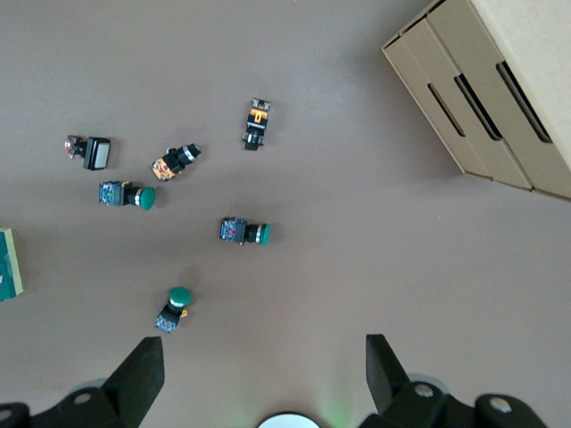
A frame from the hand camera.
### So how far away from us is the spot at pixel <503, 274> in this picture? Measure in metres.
0.607

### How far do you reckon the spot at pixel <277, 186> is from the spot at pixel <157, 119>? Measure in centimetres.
21.8

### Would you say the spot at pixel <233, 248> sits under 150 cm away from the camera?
Yes

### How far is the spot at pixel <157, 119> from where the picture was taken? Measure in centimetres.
54.3

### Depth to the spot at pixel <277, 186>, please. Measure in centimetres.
57.0

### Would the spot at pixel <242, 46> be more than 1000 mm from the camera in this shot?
No

